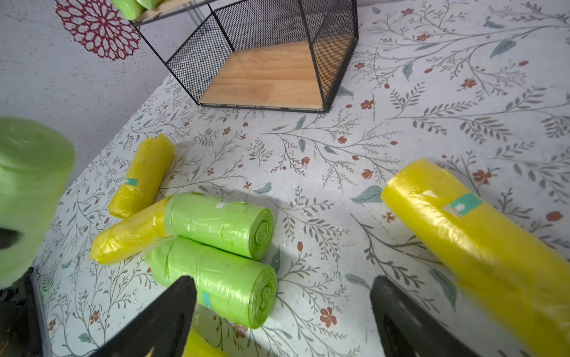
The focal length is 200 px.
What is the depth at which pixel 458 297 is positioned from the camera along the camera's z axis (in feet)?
0.495

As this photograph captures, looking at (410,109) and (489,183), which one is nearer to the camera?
(489,183)

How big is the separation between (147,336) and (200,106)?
1.470 ft

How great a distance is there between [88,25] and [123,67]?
10.4 cm

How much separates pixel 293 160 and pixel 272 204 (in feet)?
0.209

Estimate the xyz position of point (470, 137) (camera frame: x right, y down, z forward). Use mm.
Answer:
(191, -35, 202)

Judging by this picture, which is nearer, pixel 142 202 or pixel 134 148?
pixel 142 202

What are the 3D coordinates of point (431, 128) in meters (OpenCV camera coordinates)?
(0.166, -0.047, 0.221)

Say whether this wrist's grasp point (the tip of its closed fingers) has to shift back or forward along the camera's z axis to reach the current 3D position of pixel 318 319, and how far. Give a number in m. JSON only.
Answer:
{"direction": "forward", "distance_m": 0.082}

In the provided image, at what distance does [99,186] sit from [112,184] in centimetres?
5.2

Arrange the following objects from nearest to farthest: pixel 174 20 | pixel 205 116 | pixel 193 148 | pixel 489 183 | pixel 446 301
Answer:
pixel 446 301 → pixel 489 183 → pixel 193 148 → pixel 205 116 → pixel 174 20

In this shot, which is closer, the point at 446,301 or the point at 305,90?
the point at 446,301

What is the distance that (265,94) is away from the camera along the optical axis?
34.7 cm

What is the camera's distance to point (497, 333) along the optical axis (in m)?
0.136

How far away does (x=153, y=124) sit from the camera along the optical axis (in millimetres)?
496

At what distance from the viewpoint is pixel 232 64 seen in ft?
1.463

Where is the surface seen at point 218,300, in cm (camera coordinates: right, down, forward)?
(-5.6, 10.2, 17.4)

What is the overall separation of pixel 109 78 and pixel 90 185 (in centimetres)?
30.5

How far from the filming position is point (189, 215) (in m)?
0.227

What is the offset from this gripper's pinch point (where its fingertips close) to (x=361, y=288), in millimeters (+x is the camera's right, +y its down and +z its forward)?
(69, 44, 81)

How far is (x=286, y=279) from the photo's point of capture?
204 mm

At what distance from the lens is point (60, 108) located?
51.6 centimetres

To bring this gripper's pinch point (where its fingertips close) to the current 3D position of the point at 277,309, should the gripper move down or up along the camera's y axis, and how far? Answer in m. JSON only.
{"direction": "down", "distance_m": 0.072}

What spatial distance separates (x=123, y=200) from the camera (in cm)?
30.0

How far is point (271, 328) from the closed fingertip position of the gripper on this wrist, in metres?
0.126

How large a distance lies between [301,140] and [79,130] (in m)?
0.657

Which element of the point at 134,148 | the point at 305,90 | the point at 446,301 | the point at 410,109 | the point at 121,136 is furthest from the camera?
the point at 121,136
